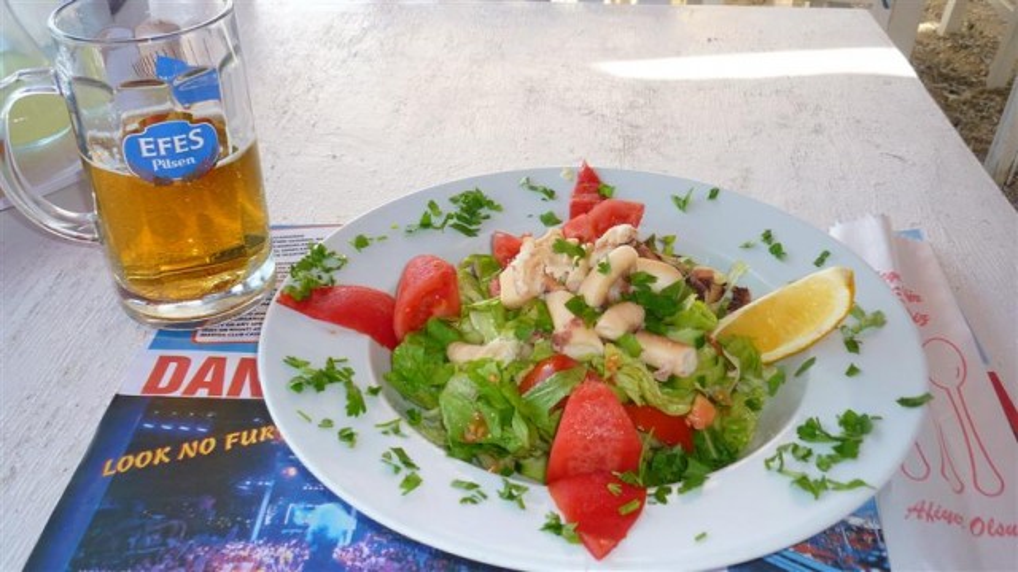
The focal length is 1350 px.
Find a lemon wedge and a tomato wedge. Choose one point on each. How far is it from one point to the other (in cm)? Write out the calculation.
Lemon wedge: at (792, 313), depth ≈ 58.4 cm
Tomato wedge: at (350, 310), depth ≈ 59.5 cm
Difference across the image ≈ 19.3 cm
Depth difference = 59.5 − 58.4 = 1.1 cm
Straight-line distance = √(difference across the image² + depth difference²) = √(19.3² + 1.1²) = 19.3 cm
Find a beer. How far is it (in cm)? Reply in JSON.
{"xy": [183, 228], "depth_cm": 59.0}
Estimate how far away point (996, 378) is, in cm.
61.3
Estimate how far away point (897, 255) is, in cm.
68.1
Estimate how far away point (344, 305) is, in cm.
59.5
